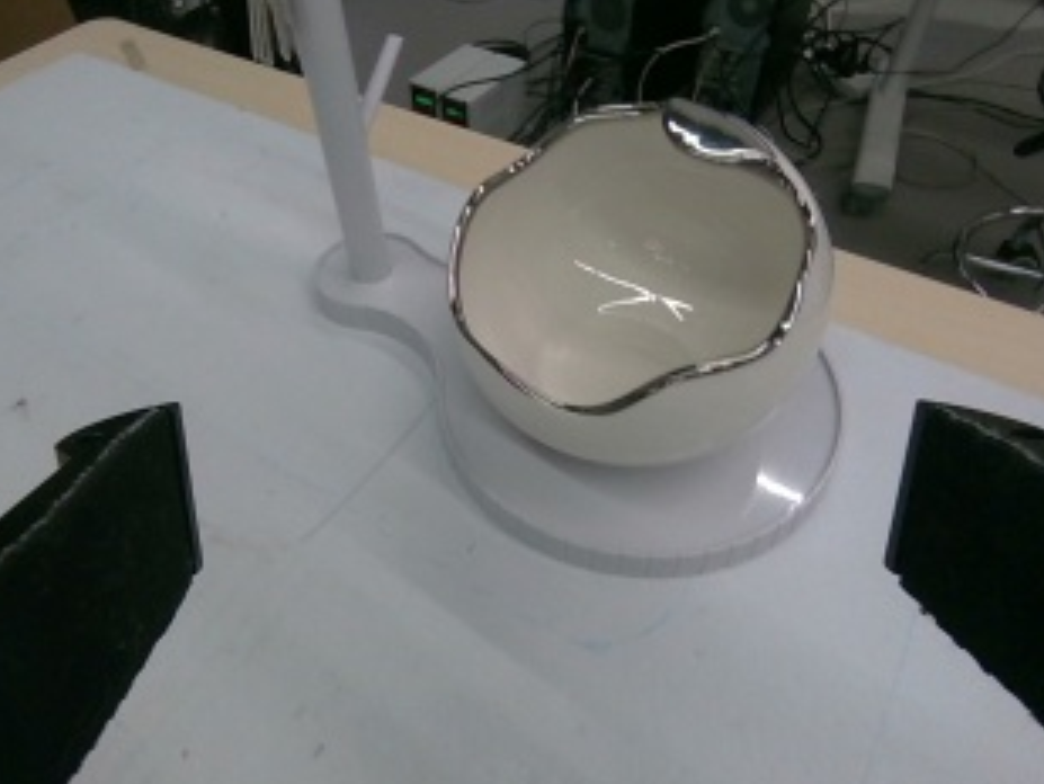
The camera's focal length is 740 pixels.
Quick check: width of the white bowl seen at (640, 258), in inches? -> about 4.9 inches
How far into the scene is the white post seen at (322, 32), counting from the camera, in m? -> about 0.273 metres
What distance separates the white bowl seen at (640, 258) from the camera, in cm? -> about 30.6 centimetres
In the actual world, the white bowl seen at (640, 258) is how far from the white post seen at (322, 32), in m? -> about 0.153 metres
